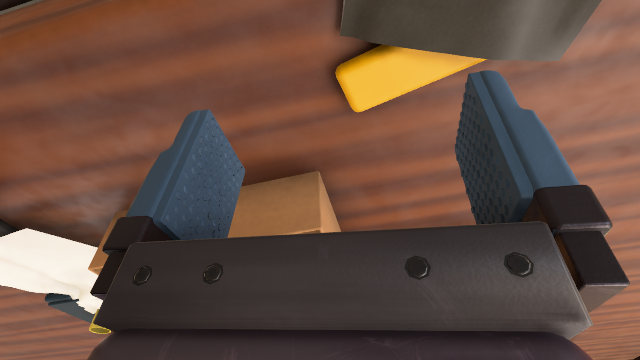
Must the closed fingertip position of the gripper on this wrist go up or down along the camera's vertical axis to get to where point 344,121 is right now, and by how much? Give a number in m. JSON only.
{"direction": "up", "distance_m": 0.027}

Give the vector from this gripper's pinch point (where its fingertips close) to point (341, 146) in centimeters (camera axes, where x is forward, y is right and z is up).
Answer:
(14.6, 1.2, 0.9)

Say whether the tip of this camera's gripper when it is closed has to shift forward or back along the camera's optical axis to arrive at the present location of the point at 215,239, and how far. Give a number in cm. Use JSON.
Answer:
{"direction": "back", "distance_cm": 5.5}

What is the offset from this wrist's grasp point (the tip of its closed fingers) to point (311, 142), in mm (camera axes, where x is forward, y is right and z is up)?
(141, -14, 12)

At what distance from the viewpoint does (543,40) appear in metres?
0.203

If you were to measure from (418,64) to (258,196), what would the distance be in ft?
0.572

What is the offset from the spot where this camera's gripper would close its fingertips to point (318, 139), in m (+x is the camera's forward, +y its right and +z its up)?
(0.139, -0.008, 0.014)

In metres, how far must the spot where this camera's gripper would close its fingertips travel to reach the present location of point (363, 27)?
0.098

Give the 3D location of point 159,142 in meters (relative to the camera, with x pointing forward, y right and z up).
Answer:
(0.264, -0.135, 0.031)

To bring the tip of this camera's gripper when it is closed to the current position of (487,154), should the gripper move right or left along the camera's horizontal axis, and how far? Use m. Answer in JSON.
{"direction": "right", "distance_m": 0.043}

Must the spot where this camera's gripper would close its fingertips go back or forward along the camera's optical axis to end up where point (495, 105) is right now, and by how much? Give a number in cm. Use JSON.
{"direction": "back", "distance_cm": 3.6}

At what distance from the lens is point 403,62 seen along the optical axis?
0.678 feet

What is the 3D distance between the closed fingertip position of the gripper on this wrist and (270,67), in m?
0.114

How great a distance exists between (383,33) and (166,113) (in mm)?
170

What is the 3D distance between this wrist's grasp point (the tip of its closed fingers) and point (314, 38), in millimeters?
105

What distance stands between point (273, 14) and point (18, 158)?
10.11 inches

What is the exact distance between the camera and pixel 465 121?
0.112 meters

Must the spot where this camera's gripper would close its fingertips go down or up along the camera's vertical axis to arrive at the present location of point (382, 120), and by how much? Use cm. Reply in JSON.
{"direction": "up", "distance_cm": 2.8}

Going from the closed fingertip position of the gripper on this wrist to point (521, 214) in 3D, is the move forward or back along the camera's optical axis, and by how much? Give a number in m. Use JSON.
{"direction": "back", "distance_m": 0.051}

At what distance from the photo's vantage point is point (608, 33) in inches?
8.32
